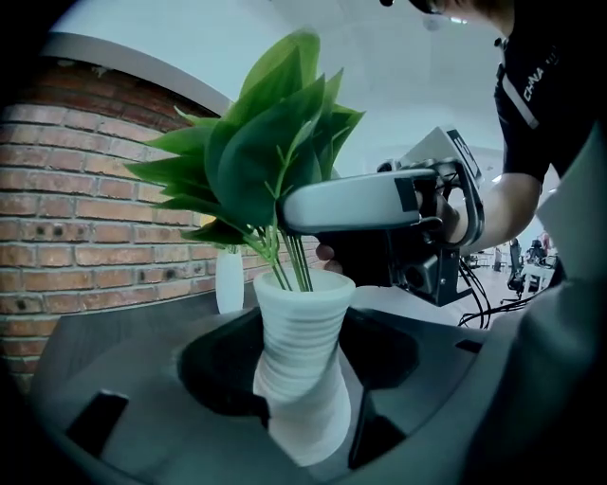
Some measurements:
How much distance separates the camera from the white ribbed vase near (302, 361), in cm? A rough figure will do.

7cm.

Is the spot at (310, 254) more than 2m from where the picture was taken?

No.

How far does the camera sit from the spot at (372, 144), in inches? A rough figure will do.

57in.

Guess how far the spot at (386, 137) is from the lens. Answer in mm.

1357mm.

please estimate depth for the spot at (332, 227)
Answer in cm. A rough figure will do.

7cm.

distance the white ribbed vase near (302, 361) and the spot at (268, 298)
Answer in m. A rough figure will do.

0.04m.

